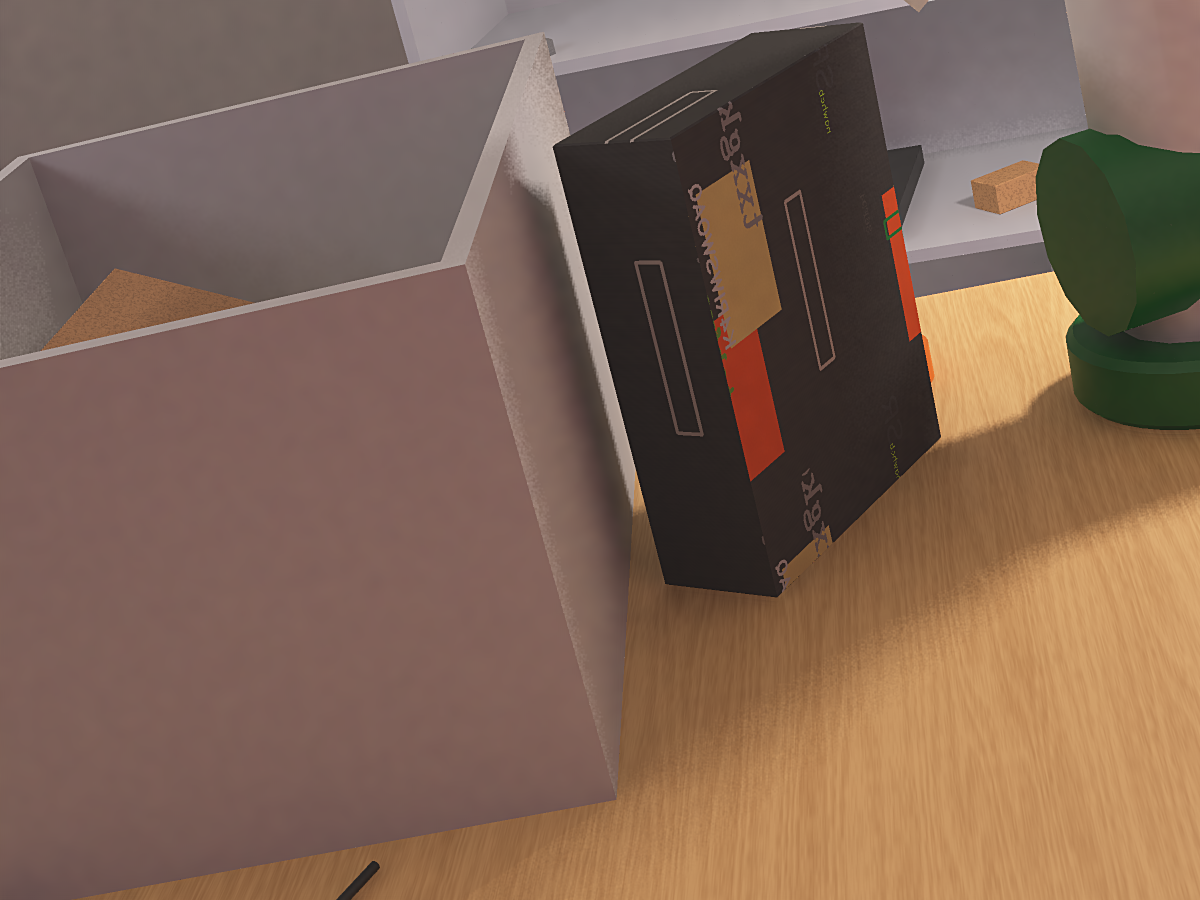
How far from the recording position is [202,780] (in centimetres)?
73.6

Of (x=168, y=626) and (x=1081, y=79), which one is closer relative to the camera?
(x=168, y=626)

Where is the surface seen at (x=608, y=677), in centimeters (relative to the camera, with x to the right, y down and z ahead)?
(0.3, 9.2, 77.4)

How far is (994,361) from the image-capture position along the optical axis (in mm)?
1032

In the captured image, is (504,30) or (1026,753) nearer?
(1026,753)

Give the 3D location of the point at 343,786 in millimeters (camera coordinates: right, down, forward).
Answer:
(-98, 129, 734)

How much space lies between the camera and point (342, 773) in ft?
2.401

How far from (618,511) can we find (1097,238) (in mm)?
259

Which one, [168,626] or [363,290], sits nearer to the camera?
[363,290]

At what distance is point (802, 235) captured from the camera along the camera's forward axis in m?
0.847

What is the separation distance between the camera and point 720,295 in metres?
0.800

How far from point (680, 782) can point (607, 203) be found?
0.795 ft

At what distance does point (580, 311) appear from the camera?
0.925 meters

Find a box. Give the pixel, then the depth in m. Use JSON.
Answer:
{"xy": [754, 303], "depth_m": 0.820}

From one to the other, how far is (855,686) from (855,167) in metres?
0.253

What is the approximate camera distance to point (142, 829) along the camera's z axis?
0.746 meters

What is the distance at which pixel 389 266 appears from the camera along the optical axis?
1.060 meters

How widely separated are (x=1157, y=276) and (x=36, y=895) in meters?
0.554
